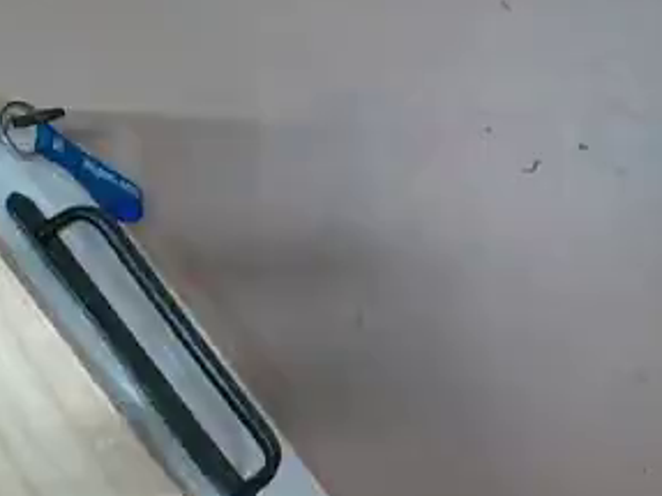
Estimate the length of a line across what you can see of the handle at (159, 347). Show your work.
True size ≈ 3.7 cm
Endpoints: (130, 369), (191, 324)
Apparent size = sqrt((191 - 130)^2 + (369 - 324)^2) = 76 px
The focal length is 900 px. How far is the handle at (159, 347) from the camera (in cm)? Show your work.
Depth = focal length * true size / apparent size = 900 * 3.7 / 76 = 43.8 cm
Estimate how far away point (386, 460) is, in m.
0.608
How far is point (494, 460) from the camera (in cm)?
60.8
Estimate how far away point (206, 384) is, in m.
0.495
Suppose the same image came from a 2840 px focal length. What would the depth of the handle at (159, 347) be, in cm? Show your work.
Depth = focal length * true size / apparent size = 2840 * 3.7 / 76 = 138.3 cm
